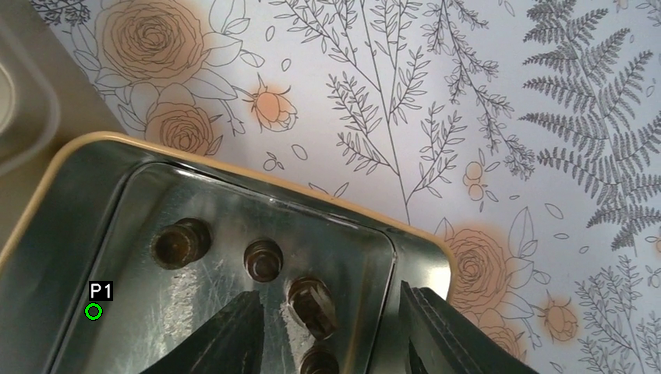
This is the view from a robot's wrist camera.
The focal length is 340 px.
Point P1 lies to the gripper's left.
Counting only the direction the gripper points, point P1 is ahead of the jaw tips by 0.7 inches.
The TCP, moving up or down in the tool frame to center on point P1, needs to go 0.8 inches down.
